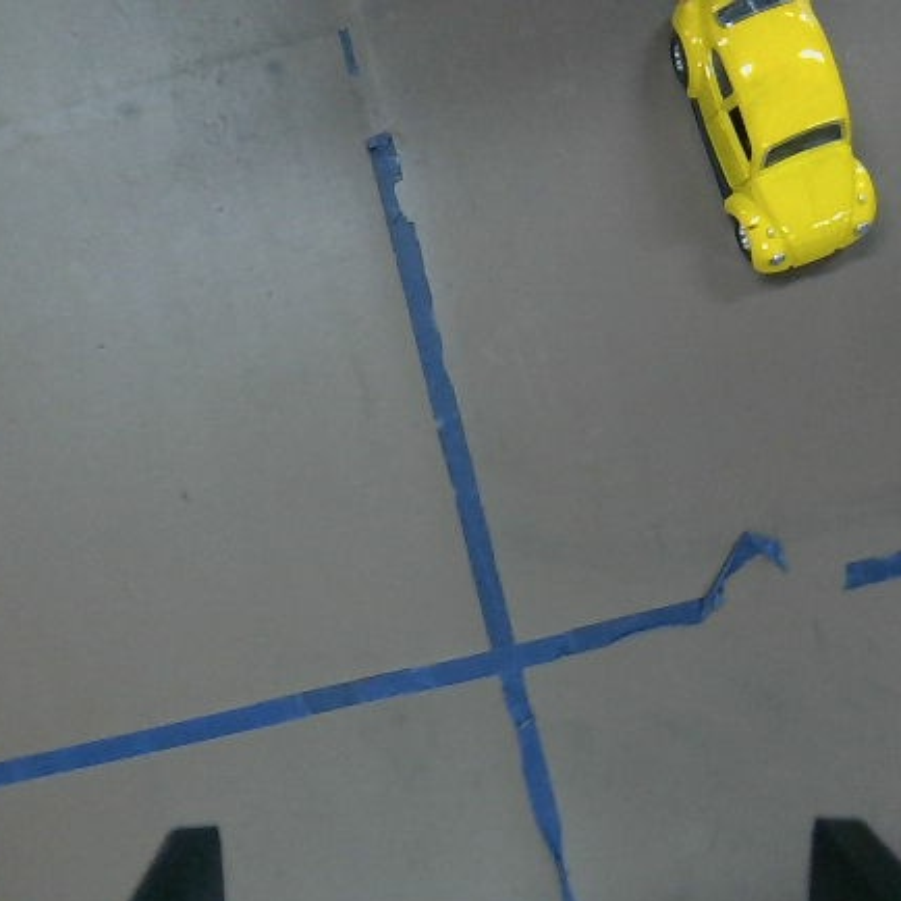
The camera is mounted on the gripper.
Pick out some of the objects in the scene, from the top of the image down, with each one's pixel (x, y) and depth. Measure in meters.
1. yellow toy car: [762, 84], 0.335 m
2. blue tape strip: [385, 158], 0.371 m
3. blue tape strip: [750, 547], 0.375 m

